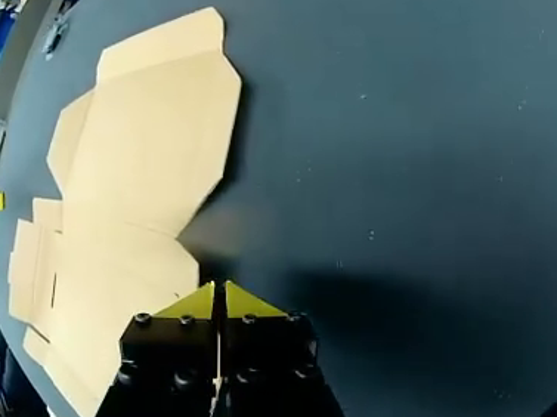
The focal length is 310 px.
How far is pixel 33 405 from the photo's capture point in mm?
940

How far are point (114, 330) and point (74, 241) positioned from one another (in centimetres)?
10.9

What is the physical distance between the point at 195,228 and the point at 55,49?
0.56 metres

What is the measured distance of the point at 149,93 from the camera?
23.6 centimetres

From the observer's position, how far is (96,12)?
14.12 inches

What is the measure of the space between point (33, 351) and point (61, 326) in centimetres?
8.4

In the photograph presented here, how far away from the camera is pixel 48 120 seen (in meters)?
0.37

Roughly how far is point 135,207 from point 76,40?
0.39 metres

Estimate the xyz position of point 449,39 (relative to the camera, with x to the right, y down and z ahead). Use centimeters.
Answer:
(9.6, -8.4, 12.9)

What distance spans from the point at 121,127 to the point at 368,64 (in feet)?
0.70

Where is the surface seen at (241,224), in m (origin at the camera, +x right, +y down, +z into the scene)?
(-0.021, 0.009, 0.174)

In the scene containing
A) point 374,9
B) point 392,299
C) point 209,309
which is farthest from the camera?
point 374,9

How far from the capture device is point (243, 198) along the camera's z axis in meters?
0.18

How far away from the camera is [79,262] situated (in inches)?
10.08

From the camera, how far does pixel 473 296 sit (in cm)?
11.4

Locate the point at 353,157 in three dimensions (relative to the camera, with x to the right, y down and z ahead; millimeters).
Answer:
(38, -24, 150)

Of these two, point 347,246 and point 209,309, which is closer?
point 209,309

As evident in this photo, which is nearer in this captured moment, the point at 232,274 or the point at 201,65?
the point at 232,274

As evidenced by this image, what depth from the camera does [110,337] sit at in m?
0.22

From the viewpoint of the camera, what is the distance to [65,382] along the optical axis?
0.784 ft

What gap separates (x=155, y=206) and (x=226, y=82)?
0.10 metres

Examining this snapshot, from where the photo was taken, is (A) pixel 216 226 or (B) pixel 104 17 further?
(B) pixel 104 17

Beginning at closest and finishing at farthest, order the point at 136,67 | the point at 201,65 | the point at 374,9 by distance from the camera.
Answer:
the point at 374,9
the point at 201,65
the point at 136,67
